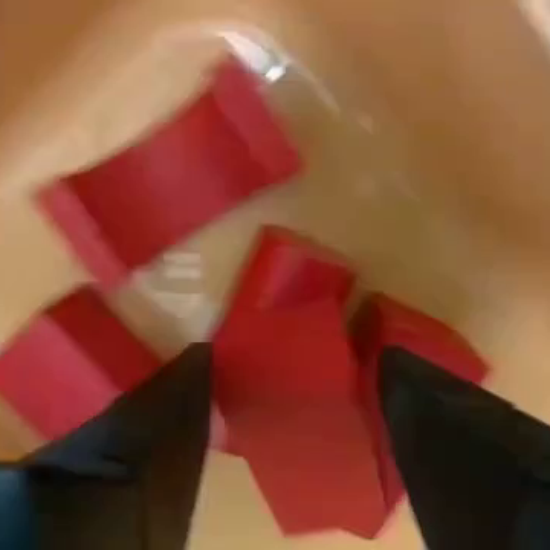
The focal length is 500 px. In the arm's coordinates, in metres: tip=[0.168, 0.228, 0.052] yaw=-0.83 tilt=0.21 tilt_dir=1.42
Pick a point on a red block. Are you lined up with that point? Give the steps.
Red block: at (294, 381)
Spot straight below the gripper: (299, 365)
Offset right in the picture ≈ -0.001 m
Offset up in the picture ≈ -0.001 m
Picture right, in the arm's axes = (cos(yaw), sin(yaw)) = (cos(-0.83), sin(-0.83)) = (0.675, -0.738)
Picture up, in the arm's axes = (-sin(yaw), cos(yaw)) = (0.738, 0.675)
Move = offset right × picture right + offset up × picture up = -0.001 × (0.675, -0.738) + (-0.001) × (0.738, 0.675) = (-0.001, 0.000) m
New position = tip + move = (0.168, 0.228) + (-0.001, 0.000) = (0.167, 0.228) m
Length of the move = √((-0.001)² + 0.000²) = 0.001 m
Lined up (within 0.02 m)? 0.001 < 0.02, so yes
